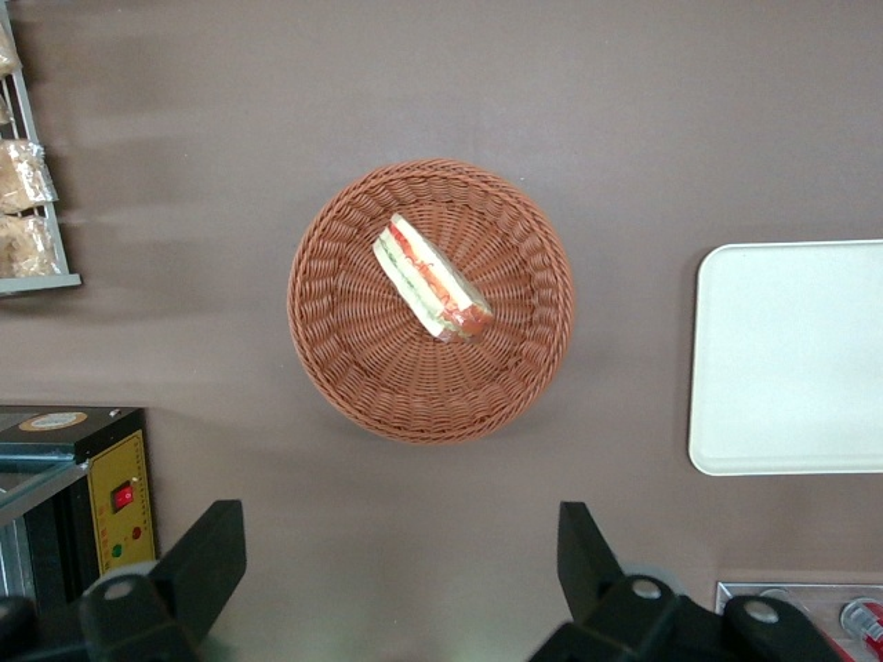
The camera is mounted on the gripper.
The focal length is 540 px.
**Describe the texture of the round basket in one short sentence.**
The basket has a woven wicker texture.

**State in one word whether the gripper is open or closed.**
Open

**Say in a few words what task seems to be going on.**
Moving a wrapped sandwich

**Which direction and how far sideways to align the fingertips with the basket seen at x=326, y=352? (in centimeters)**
Left 11.5 cm

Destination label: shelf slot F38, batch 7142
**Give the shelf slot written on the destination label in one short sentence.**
The shelf slot is F38.

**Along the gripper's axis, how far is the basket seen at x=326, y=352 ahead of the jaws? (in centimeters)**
42.0 cm

